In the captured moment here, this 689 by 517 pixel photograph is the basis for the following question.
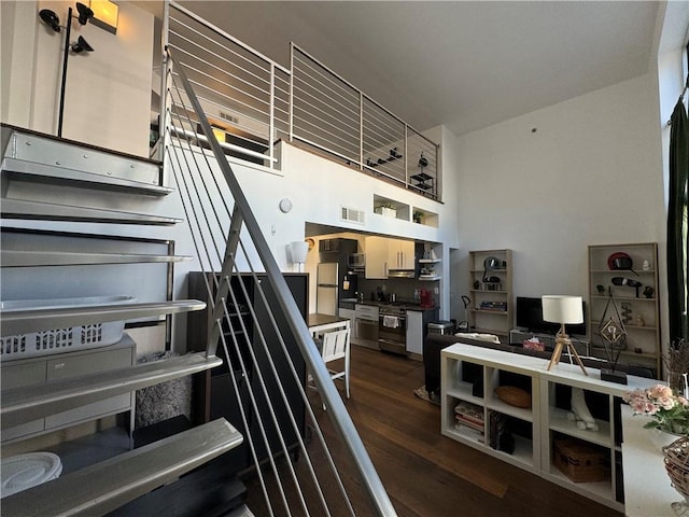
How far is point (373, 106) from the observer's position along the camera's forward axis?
15.5 ft

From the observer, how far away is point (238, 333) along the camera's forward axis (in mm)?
2062

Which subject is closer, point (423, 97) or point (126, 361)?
point (126, 361)

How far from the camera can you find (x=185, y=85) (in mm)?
1545

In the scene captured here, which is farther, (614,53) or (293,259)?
(614,53)

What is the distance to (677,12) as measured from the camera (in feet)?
8.87

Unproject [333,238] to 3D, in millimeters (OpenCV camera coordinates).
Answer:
(-275, -484, 6766)

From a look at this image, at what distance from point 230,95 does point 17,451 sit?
4764mm

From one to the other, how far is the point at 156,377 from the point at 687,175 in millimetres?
4165

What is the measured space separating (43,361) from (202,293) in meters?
0.84

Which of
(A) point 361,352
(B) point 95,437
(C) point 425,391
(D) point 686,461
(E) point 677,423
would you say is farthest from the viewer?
(A) point 361,352

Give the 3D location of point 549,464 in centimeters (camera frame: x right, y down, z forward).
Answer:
(148, 149, 201)

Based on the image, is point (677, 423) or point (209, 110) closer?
point (677, 423)

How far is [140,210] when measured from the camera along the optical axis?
195 cm

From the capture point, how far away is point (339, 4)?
9.92 feet

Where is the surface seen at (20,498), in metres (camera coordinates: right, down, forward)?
(-0.74, 0.55, 0.64)

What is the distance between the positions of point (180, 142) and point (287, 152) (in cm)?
103

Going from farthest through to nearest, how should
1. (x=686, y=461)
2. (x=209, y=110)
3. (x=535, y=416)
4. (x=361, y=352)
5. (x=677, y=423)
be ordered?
(x=361, y=352) > (x=209, y=110) > (x=535, y=416) > (x=677, y=423) > (x=686, y=461)

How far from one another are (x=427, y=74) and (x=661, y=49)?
2.53 meters

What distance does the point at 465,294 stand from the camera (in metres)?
5.56

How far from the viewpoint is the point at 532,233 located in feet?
16.0

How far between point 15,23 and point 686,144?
541 cm

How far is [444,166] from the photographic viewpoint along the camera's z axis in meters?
5.53
